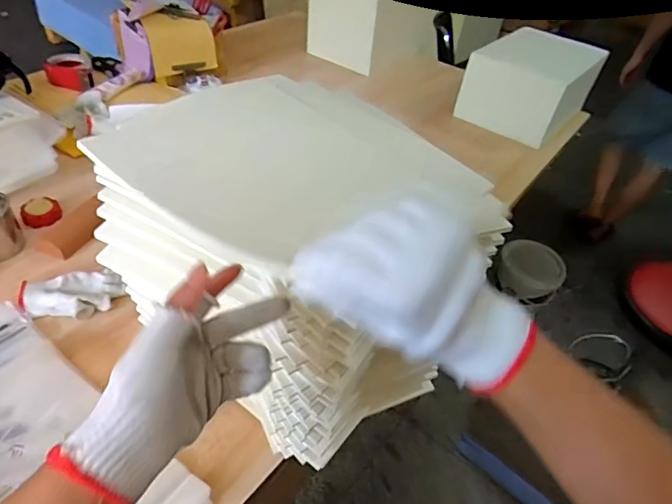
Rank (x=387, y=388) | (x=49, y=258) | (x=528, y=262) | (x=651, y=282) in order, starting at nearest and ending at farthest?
1. (x=387, y=388)
2. (x=49, y=258)
3. (x=651, y=282)
4. (x=528, y=262)

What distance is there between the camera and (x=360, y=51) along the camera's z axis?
1.423 m

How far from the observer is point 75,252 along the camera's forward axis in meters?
0.824

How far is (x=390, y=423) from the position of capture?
145.4cm

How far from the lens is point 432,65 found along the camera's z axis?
154.5 cm

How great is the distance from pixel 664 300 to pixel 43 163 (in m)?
1.374

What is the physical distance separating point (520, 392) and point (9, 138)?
3.305 feet

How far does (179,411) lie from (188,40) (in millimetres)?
1144

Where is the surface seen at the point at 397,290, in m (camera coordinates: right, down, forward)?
(0.034, 0.021, 0.262)

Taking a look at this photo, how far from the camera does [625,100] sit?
1.763 metres

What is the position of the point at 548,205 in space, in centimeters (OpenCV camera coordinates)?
(96.4, -21.0, 215.5)

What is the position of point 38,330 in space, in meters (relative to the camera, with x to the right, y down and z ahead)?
(-0.449, 0.118, 0.717)

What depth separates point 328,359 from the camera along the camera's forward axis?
45.3cm

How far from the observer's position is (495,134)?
1260 millimetres

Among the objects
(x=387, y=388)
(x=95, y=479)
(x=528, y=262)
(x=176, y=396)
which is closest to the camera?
(x=95, y=479)

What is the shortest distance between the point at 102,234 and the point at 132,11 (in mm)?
801

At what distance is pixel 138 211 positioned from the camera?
58.4 centimetres

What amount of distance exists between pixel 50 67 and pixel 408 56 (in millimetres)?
1032

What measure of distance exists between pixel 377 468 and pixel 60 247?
1.015 meters

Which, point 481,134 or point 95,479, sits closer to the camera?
point 95,479

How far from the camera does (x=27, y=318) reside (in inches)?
28.01

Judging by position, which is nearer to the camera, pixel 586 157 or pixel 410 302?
pixel 410 302
